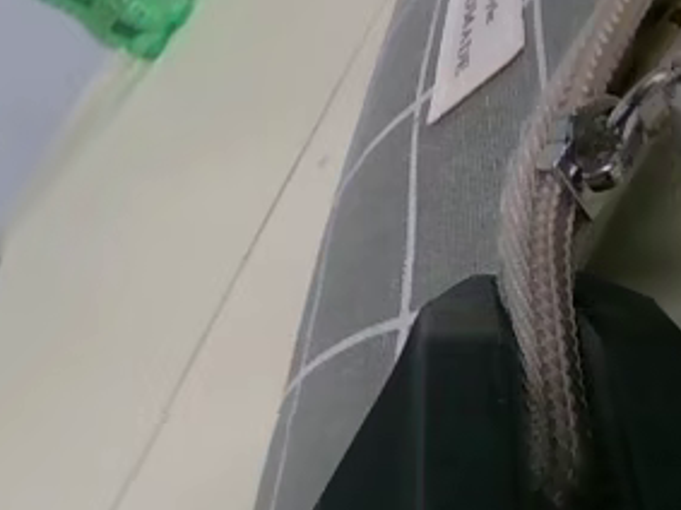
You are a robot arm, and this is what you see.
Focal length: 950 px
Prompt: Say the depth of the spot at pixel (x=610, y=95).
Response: 9 centimeters.

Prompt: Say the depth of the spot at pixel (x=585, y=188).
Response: 8 centimeters.

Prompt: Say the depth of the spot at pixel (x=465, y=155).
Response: 13 centimeters.

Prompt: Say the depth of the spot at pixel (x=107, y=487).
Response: 27 centimeters.

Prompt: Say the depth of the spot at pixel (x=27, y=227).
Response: 53 centimeters.

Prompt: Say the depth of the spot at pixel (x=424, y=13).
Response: 18 centimeters.

